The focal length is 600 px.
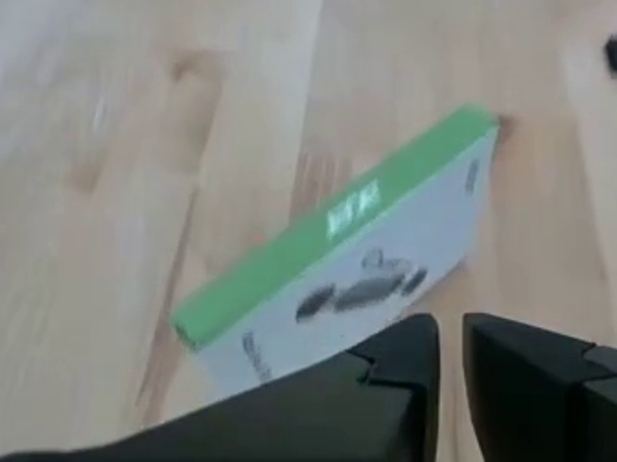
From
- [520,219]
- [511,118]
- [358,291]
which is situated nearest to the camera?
[358,291]

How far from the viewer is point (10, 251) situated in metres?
0.282

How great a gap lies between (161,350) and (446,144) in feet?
0.459

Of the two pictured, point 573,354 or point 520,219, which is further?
point 520,219

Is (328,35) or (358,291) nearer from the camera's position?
(358,291)

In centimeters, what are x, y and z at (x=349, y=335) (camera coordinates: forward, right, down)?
(22.1, 1.6, 3.9)

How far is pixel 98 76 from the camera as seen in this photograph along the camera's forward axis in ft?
1.129

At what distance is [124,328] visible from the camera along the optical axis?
0.255 m

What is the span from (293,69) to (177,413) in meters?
0.194

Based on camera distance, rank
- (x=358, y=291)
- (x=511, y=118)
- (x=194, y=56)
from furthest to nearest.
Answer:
(x=194, y=56)
(x=511, y=118)
(x=358, y=291)

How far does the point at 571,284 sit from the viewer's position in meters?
0.244

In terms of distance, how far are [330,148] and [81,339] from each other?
0.462 ft

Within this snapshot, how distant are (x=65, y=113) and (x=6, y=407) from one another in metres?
0.157

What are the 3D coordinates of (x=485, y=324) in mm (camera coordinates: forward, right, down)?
(94, 29, 15)

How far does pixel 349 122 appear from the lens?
309mm

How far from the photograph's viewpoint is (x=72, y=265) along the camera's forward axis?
10.82 inches

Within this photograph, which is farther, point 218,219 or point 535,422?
point 218,219

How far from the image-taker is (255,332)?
0.174m

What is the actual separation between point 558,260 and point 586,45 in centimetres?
15.4

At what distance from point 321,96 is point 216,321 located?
18.6cm

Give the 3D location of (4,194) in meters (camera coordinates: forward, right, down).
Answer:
(0.302, -0.142, -0.017)

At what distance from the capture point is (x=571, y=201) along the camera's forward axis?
26.8cm

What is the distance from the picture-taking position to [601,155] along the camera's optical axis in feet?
0.926
